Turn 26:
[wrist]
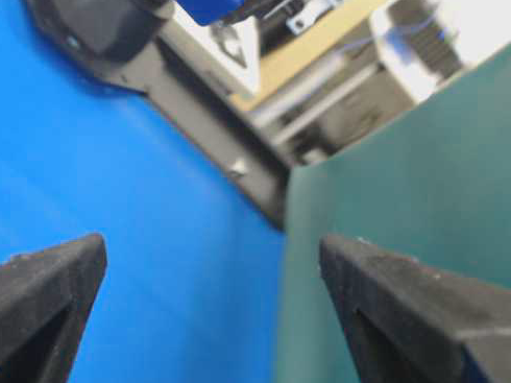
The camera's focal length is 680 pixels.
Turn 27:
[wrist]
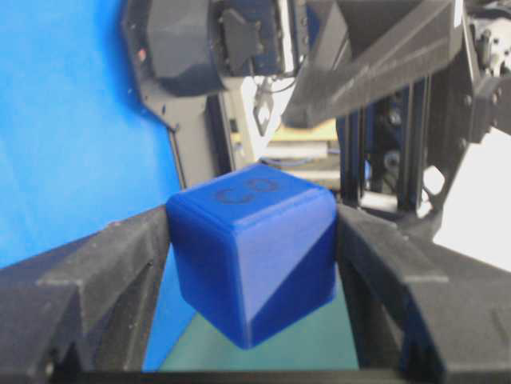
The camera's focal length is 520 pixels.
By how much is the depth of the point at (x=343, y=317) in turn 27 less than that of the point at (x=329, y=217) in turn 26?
15.3 centimetres
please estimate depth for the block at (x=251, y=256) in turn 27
13.0 centimetres
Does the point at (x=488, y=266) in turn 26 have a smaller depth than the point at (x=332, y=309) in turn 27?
Yes
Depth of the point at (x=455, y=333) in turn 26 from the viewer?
8.6 centimetres
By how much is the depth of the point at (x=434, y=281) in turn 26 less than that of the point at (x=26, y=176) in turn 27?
31.8 centimetres
